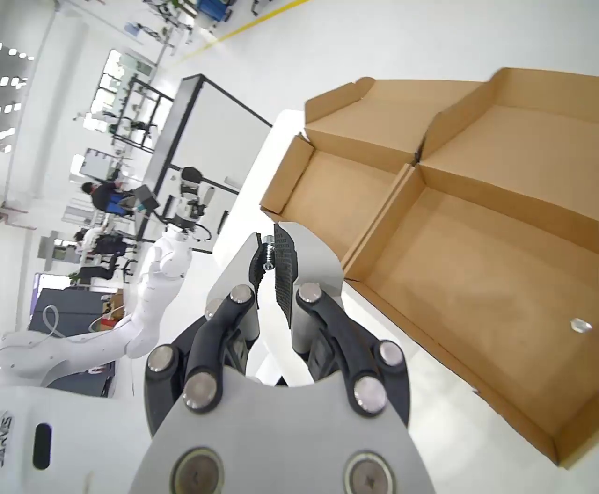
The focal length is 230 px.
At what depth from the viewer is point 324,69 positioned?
1.713 m

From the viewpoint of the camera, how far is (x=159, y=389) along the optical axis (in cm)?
6.2

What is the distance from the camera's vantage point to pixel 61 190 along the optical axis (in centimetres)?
459.1

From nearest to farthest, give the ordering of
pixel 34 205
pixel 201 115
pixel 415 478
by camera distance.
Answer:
pixel 415 478, pixel 201 115, pixel 34 205

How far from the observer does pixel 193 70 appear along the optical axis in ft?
13.698

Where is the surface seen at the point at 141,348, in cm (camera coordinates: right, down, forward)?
(-42.3, 31.8, 65.0)

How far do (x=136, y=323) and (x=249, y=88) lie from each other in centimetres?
284.7

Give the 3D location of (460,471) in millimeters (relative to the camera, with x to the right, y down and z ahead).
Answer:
(232, 303, 256)

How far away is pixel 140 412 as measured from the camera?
0.425 metres

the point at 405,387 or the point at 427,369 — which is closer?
the point at 405,387

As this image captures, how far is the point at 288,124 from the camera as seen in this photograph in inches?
28.40

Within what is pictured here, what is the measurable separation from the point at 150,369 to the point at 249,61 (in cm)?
358.3

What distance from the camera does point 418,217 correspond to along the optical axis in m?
0.375

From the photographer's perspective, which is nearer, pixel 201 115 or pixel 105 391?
pixel 201 115

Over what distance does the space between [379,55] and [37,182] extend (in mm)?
6405

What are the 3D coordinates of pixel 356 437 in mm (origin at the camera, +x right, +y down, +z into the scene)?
(16, 46, 50)

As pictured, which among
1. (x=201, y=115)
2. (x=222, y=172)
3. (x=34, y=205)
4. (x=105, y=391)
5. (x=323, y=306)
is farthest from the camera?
(x=34, y=205)

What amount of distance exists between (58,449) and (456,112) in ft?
2.564

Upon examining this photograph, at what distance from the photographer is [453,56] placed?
1.019 metres

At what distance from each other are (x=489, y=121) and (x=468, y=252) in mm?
218

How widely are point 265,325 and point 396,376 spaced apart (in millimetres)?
562

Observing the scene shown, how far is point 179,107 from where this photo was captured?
903 millimetres

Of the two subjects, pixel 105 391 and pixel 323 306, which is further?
pixel 105 391
